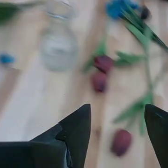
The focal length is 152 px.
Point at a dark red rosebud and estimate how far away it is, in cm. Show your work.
Position in the image: (121, 141)
Edges: (115, 154), (126, 131)
Size in pixels = sqrt((126 - 115)**2 + (154 - 131)**2) = 25 px
Physical size ~ 4.5 cm
Depth = focal length * physical size / size in pixels = 152 * 4.5 / 25 = 27.4 cm
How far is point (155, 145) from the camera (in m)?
0.089
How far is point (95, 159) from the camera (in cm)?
26.4
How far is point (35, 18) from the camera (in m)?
0.375
